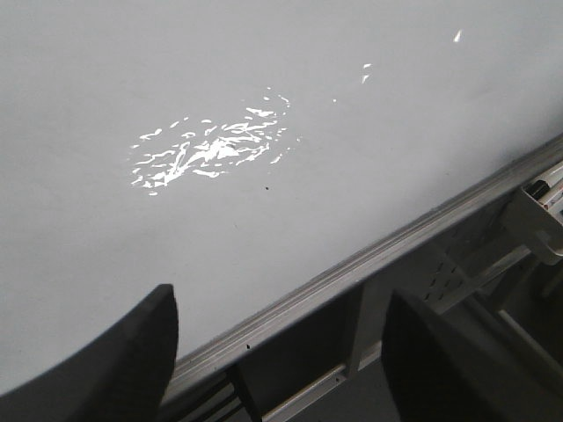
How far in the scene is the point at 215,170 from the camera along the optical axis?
257 mm

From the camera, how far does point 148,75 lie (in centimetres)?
23.8

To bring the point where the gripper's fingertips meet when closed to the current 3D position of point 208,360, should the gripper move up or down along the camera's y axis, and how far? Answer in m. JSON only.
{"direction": "down", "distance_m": 0.067}

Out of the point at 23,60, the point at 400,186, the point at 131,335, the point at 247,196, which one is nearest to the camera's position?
the point at 131,335

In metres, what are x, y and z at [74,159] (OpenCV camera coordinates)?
(-0.108, -0.018, 0.228)

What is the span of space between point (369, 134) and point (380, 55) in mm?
51

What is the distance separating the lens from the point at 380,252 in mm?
291

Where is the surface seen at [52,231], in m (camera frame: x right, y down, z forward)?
(-0.119, 0.020, 0.226)

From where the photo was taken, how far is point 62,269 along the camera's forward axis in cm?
23.0

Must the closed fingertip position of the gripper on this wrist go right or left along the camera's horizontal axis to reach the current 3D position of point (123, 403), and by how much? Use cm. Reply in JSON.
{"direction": "left", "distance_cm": 2.8}

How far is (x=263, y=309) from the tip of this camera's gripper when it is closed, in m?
0.163

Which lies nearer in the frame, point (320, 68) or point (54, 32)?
point (54, 32)

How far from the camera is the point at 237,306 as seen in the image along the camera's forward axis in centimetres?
26.8

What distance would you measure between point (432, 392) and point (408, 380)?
0.041 feet

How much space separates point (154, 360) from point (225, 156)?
17.4 centimetres

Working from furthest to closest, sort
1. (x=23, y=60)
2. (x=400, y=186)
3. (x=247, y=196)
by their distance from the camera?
1. (x=400, y=186)
2. (x=247, y=196)
3. (x=23, y=60)

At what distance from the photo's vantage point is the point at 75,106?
0.741ft

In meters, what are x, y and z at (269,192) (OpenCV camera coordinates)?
(-0.008, 0.000, 0.270)

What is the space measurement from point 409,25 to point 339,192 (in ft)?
0.388

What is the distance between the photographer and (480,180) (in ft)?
1.024

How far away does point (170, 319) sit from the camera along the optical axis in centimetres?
10.5

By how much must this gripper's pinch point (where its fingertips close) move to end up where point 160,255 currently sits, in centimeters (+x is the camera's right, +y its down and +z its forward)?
(-6.9, 0.3, 13.3)

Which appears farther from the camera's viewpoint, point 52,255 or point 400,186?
point 400,186

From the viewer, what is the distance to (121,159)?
0.777 ft

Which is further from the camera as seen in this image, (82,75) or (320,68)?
(320,68)

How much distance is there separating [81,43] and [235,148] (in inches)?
3.80

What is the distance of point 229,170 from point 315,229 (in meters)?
0.069
